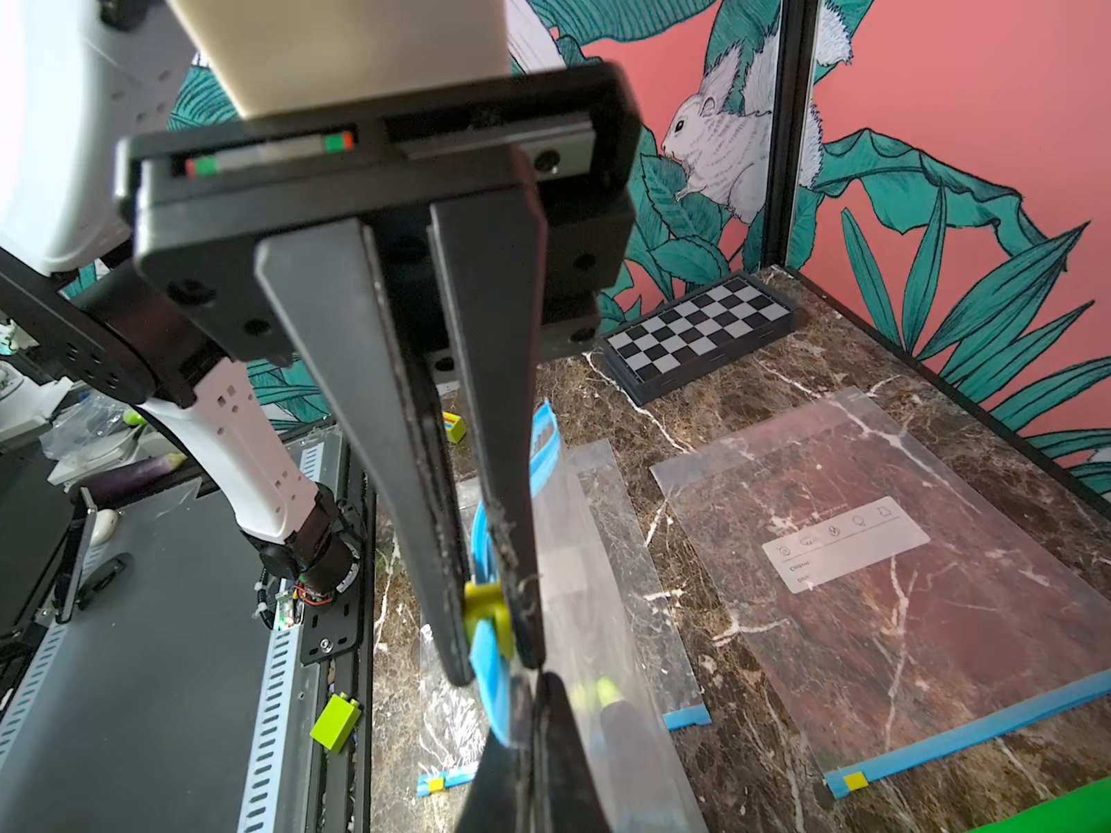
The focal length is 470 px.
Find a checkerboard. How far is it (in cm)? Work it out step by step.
Position in the image: (729, 319)
Edge pixels: (614, 375), (776, 295)
Span in pixels = √((776 - 614)² + (375 - 295)²) = 181 px
True span ≈ 25.0 cm
Depth = focal length · true span / span in pixels = 470 · 25.0 / 181 = 64.9 cm
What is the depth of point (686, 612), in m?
0.46
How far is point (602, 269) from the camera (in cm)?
11.9
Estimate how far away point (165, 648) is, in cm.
59.2
